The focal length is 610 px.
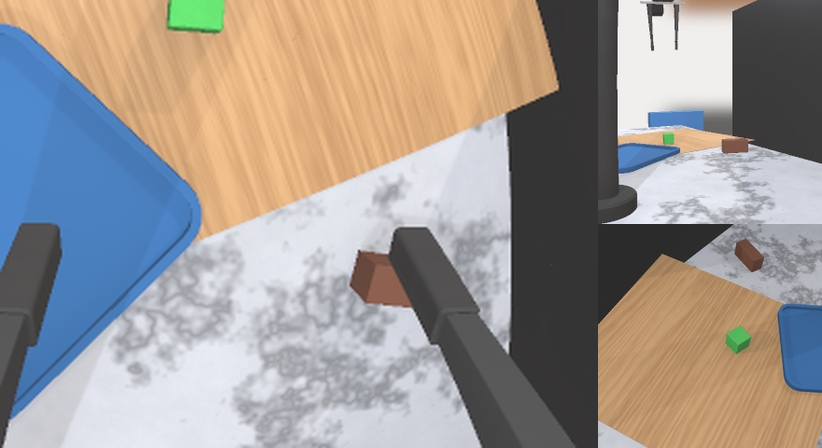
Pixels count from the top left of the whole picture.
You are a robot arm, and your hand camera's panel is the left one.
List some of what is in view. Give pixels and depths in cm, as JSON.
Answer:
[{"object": "block", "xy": [195, 2], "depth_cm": 32.2}]

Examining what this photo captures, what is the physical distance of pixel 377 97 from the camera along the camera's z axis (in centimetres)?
39.6

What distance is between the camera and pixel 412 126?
0.408 meters

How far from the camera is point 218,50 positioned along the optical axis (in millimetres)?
362

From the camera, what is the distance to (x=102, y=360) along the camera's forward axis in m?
0.394

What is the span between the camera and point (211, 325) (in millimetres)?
407

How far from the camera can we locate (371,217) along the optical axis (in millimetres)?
418

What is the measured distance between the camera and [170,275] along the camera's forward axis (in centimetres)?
39.1

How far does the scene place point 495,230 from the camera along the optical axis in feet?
1.471
